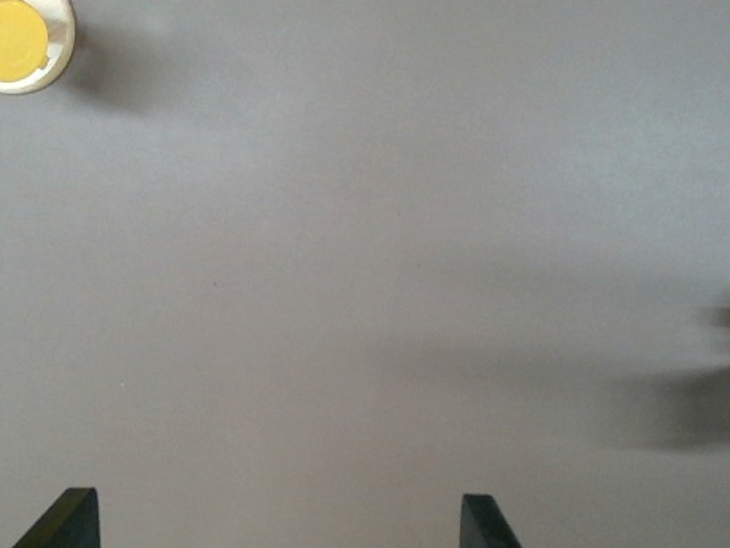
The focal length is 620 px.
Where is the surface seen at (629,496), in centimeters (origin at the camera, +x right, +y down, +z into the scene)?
(29.6, 25.1, 70.3)

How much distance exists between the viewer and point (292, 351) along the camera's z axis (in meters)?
0.660

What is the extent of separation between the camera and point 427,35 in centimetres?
62.1

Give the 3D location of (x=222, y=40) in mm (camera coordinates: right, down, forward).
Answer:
(-143, -232, 611)

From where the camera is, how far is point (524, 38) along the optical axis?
2.055 ft

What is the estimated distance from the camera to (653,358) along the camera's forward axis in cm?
68.1

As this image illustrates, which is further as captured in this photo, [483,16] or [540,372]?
[540,372]

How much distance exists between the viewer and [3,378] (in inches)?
25.55

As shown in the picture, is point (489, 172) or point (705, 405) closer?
point (489, 172)

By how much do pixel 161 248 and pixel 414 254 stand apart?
10.53 inches

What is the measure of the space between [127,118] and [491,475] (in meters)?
0.548

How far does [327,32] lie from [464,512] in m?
0.553

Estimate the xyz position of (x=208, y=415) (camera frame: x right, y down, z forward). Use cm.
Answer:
(-17.4, 15.7, 66.6)

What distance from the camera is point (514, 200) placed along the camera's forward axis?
0.649 metres

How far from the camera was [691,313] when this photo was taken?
67.6cm

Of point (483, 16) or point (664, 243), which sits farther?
point (664, 243)

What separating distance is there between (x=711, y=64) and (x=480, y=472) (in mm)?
482

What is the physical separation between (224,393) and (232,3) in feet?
1.320

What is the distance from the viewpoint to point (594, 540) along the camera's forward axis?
0.709 m

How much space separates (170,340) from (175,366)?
0.095 feet

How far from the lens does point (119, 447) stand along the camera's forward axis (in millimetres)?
667
